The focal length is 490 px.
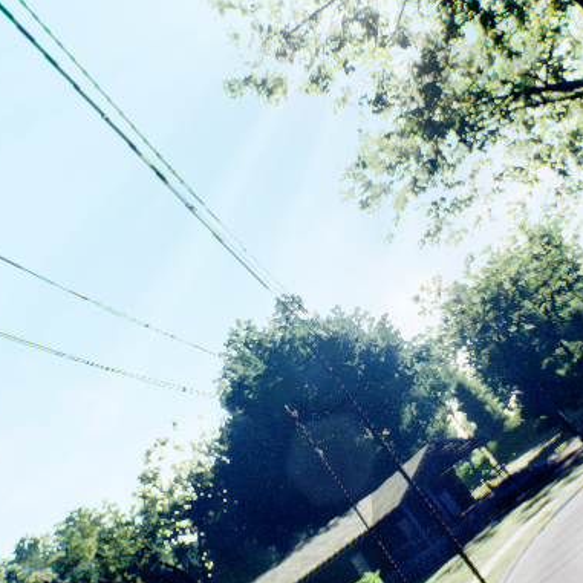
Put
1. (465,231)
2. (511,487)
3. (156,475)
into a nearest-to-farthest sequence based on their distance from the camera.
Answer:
1. (465,231)
2. (511,487)
3. (156,475)

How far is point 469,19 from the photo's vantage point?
15.8 metres

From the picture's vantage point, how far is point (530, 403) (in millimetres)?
55071

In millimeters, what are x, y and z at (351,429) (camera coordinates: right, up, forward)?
(6601, -15090, 51140)

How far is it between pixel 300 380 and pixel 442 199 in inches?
1763

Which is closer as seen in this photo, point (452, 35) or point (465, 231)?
point (452, 35)

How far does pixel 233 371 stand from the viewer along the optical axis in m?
66.9

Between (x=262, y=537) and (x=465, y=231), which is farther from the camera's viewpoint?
(x=262, y=537)

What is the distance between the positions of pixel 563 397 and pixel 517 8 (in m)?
50.1

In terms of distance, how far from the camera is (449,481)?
39467mm

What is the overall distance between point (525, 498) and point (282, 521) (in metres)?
23.9

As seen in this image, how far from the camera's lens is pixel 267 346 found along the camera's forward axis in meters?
54.2

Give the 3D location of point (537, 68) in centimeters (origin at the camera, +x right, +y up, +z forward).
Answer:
(851, 754, 1680)

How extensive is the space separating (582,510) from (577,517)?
72cm

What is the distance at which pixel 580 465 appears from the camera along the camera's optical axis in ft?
84.3

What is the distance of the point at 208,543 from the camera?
73.7 m

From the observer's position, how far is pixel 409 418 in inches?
2135

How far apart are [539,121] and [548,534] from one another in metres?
17.5

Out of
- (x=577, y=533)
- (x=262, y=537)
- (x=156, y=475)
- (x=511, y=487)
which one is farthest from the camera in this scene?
(x=262, y=537)

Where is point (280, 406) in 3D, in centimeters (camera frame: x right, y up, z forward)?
(-88, -1195, 4929)

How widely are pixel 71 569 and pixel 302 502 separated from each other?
1285 inches

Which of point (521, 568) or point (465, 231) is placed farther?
point (465, 231)

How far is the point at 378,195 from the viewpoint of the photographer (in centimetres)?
2144
